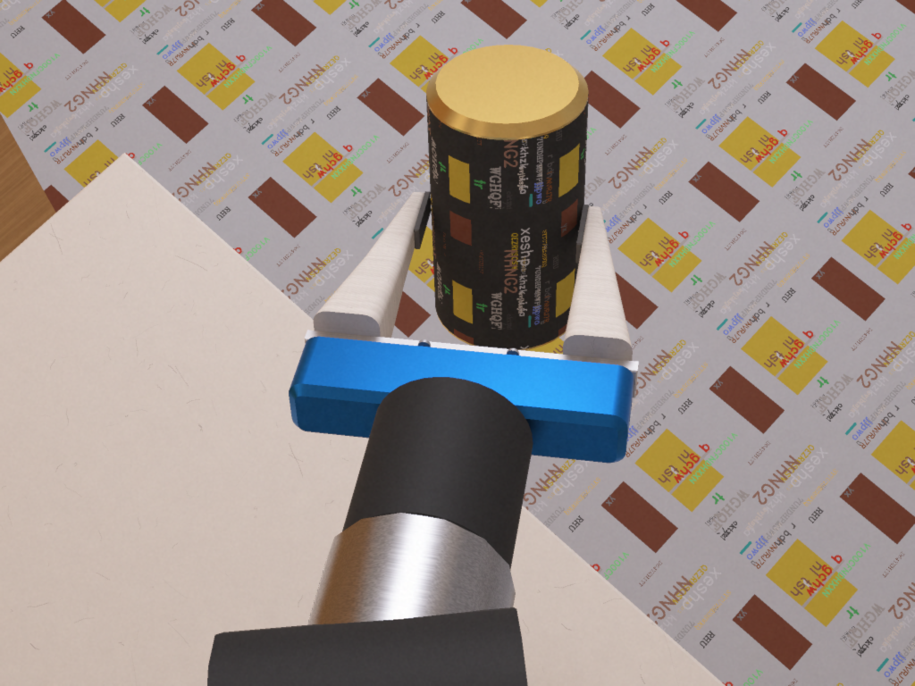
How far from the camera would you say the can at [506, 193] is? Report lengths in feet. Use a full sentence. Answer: In camera coordinates, the can at [506, 193] has a depth of 2.1 ft.
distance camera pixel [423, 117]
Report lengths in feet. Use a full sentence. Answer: The scene depth at pixel [423, 117] is 6.0 ft.
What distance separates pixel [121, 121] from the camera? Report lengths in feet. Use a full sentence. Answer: The range from the camera to pixel [121, 121] is 6.0 ft.
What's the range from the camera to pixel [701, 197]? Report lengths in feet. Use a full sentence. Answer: From the viewpoint of this photo, pixel [701, 197] is 5.8 ft away.
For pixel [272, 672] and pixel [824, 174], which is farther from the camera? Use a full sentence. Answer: Seen from the camera, of pixel [272, 672] and pixel [824, 174] the further one is pixel [824, 174].
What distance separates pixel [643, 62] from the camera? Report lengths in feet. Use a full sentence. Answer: Along the camera's viewing axis, pixel [643, 62] is 6.1 ft out.
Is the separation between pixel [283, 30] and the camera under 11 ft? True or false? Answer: true
